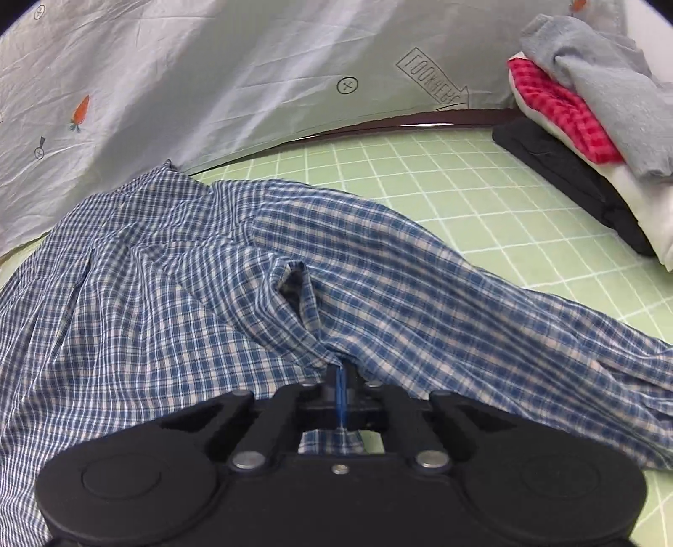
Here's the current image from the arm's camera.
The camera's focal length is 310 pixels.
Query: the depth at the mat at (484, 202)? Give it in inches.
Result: 10.8 inches
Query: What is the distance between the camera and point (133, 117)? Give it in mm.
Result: 329 millimeters
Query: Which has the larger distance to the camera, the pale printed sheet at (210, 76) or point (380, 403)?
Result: The pale printed sheet at (210, 76)
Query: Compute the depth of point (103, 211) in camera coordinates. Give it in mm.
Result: 312 millimeters
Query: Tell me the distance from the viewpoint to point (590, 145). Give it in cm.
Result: 18.2 centimeters
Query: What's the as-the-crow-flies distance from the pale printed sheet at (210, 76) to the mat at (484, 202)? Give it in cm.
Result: 37.4 centimeters
